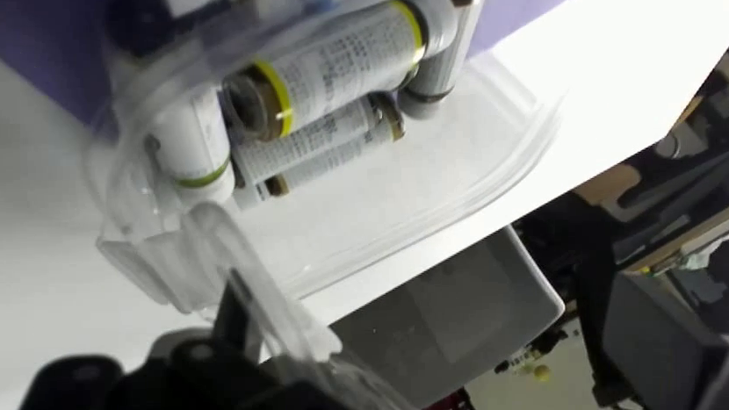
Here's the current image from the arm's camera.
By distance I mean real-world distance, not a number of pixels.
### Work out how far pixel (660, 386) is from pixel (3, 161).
19.8 cm.

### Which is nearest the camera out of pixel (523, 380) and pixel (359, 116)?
Pixel (359, 116).

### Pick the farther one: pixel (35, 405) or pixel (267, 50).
Pixel (267, 50).

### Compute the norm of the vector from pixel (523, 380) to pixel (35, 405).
349.0 cm.

